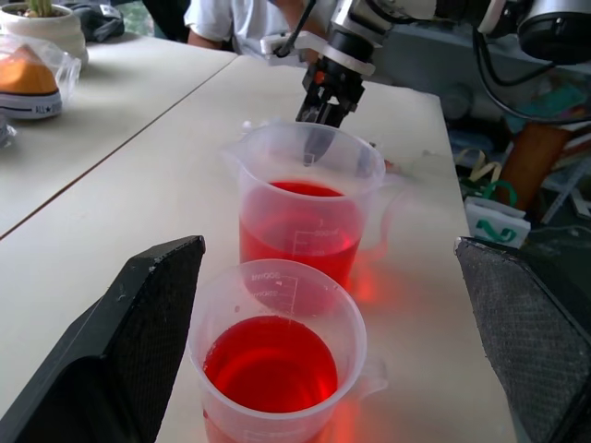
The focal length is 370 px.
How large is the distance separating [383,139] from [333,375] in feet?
1.222

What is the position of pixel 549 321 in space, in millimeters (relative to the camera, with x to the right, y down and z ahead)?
(45, 18, 64)

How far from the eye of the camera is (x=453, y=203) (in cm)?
38.3

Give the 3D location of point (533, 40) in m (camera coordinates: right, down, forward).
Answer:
(0.182, -0.140, 0.275)

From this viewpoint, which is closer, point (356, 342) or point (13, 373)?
point (356, 342)

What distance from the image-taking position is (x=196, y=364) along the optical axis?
127 mm

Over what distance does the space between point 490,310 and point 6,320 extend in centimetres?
26.4

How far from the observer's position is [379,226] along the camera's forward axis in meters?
0.328

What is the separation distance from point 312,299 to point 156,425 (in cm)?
11.1

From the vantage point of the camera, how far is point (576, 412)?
0.061 meters

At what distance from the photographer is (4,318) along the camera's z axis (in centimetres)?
22.1

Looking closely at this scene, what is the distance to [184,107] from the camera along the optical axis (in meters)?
0.484

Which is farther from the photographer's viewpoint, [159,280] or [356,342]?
[356,342]

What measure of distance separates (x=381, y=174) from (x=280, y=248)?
0.243 ft

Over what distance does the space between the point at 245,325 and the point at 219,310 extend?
21 millimetres

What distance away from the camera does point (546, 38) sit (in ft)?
0.878

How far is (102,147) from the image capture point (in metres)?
0.384

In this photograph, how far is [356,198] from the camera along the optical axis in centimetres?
20.5

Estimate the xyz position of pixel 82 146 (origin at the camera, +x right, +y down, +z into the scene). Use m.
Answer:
(-0.225, -0.081, 0.380)

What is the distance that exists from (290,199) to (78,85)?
45.2 centimetres

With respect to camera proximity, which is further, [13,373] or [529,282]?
[13,373]

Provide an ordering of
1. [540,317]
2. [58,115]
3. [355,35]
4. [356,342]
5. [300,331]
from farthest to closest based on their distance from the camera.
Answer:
1. [58,115]
2. [355,35]
3. [300,331]
4. [356,342]
5. [540,317]

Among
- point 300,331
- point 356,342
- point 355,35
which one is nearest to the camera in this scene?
point 356,342
